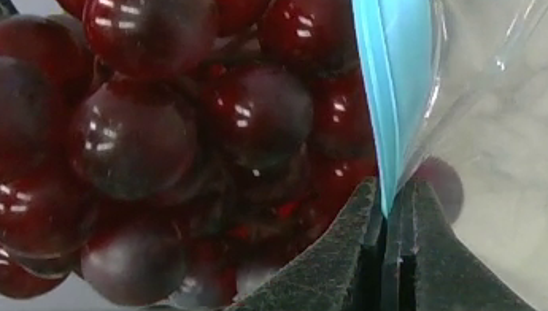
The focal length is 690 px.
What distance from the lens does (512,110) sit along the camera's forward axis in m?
0.383

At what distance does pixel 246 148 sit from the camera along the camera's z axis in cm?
13.5

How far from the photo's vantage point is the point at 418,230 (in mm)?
108

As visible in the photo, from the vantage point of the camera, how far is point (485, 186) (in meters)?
0.396

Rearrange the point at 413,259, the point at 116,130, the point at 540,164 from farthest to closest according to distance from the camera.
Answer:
the point at 540,164
the point at 116,130
the point at 413,259

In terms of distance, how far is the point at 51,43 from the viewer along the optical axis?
129mm

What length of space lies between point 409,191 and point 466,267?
40 mm

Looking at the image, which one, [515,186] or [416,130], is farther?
[515,186]

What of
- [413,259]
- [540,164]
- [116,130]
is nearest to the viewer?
[413,259]

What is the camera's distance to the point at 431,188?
0.136m

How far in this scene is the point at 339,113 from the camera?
142 mm

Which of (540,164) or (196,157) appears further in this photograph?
(540,164)

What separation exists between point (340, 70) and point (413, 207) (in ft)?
0.116

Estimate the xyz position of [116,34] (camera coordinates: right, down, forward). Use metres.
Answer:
(-0.024, -0.019, 0.116)

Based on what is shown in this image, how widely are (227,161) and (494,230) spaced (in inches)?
11.15

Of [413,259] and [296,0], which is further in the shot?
[296,0]

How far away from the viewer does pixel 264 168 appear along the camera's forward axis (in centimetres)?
14.0

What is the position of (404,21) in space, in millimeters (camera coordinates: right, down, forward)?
(23, -24, 118)

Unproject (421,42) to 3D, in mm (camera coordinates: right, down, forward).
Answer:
(26, -20, 119)

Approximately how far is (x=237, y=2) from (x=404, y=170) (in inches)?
1.81

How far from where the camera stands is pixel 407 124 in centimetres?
12.0

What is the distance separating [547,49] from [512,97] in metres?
0.036

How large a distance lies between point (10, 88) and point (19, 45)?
10mm
